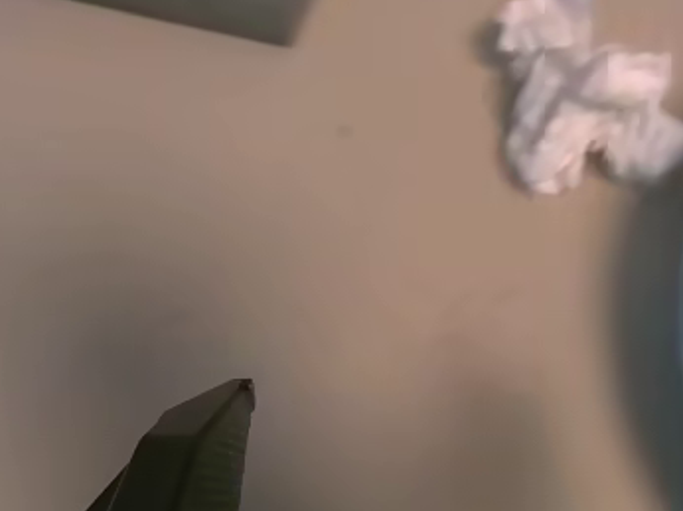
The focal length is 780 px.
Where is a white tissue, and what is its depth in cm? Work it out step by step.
Pixel: (587, 99)
Opposite edges: (507, 153), (637, 53)
Size in pixels = √((637 - 507)² + (153 - 53)²) = 164 px
Real size ≈ 4.7 cm
Depth = focal length · real size / size in pixels = 780 · 4.7 / 164 = 22.4 cm
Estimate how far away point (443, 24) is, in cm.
24.5
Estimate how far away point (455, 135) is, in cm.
22.9
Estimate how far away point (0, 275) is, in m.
0.212
